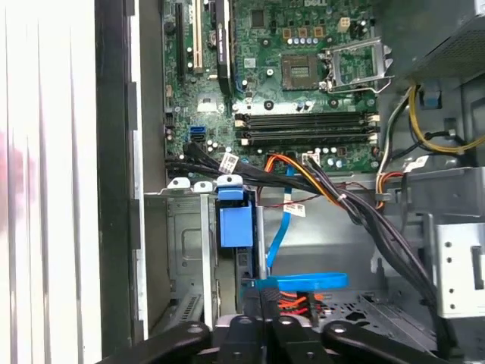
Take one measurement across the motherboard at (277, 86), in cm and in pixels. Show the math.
True size ≈ 23.2 cm
Opposite edges: (165, 86), (367, 86)
Size in the image = 367 - 165 = 202 px
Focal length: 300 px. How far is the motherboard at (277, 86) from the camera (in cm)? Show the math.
Distance = focal length × true size / size in the image = 300 × 23.2 / 202 = 34.5 cm
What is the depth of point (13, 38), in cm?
37.2
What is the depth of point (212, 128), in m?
0.345
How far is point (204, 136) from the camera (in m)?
0.342
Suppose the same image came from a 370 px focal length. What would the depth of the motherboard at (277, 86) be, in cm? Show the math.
Distance = focal length × true size / size in the image = 370 × 23.2 / 202 = 42.5 cm
